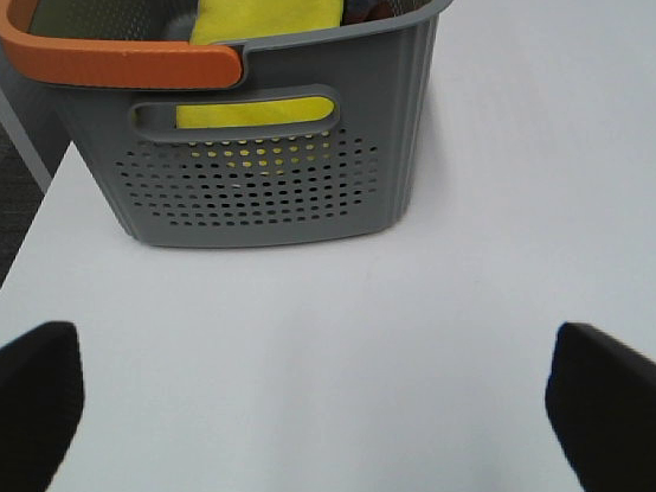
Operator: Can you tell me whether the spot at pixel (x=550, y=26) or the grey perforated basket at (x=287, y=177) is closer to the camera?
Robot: the grey perforated basket at (x=287, y=177)
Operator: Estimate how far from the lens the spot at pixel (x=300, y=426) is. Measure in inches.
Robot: 14.1 in
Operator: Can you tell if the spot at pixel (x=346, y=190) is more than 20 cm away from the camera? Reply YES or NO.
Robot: YES
